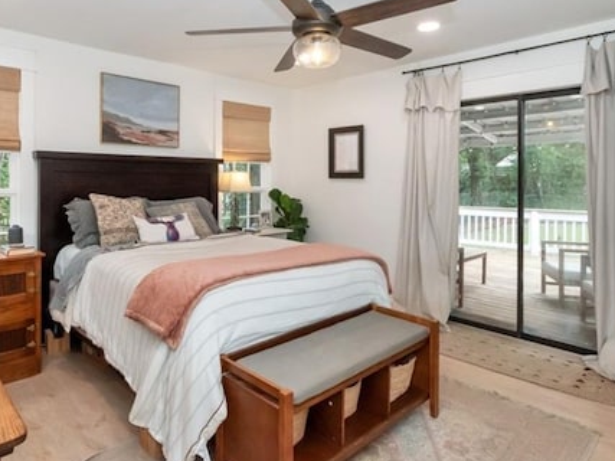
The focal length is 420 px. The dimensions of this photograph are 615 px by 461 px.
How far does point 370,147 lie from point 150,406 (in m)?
3.41

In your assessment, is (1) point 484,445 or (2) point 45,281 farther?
(2) point 45,281

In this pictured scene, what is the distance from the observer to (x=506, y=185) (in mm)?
3913

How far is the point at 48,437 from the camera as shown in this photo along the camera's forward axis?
2.18 meters

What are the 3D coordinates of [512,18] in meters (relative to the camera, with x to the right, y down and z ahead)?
(1.45, -1.54, 3.10)

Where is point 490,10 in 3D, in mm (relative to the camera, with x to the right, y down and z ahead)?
(1247, -1522, 2959)

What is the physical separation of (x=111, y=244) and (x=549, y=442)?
2.94 metres

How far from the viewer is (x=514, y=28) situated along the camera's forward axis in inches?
130

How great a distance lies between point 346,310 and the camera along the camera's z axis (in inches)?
105

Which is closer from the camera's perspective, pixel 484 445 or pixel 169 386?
pixel 169 386

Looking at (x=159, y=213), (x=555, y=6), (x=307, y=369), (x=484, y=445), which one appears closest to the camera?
(x=307, y=369)

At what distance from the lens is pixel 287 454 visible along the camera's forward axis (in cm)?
172

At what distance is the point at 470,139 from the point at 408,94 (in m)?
0.72

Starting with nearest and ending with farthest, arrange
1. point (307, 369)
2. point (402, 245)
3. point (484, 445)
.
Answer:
point (307, 369) → point (484, 445) → point (402, 245)

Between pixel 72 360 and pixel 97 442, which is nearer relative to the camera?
pixel 97 442

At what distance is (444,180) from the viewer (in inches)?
158

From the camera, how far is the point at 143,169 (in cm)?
379

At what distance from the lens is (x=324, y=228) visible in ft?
16.9

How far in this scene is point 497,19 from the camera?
123 inches

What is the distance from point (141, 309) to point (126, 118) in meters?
2.33

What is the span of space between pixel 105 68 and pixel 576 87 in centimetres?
387

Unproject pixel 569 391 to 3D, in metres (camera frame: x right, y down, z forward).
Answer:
(1.67, 1.02, 3.02)

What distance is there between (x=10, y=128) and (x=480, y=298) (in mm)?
4355
